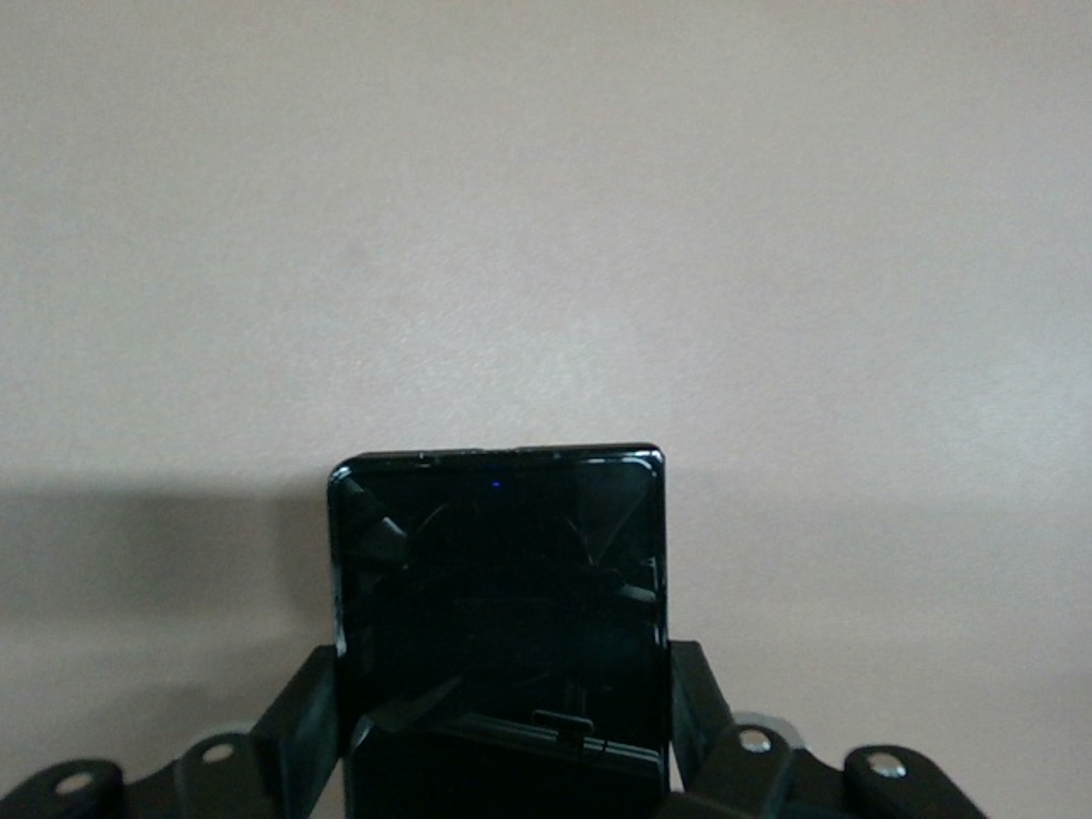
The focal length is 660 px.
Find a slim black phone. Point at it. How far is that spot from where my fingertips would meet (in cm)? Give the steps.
Where the fingertips would meet: at (509, 666), depth ≈ 16.4 cm
Slim black phone: at (502, 584), depth ≈ 13.9 cm
Ahead = object depth - fingertip depth = 13.9 - 16.4 = -2.5 cm
Right of the fingertips ≈ 0.0 cm
Down from the fingertips ≈ -2.7 cm
Straight-line distance = sqrt(ahead^2 + right^2 + down^2) = sqrt((-2.5)^2 + 0.0^2 + (-2.7)^2) = 3.7 cm
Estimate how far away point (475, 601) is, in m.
0.14
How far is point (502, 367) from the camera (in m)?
0.19
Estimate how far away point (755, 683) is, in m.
0.20
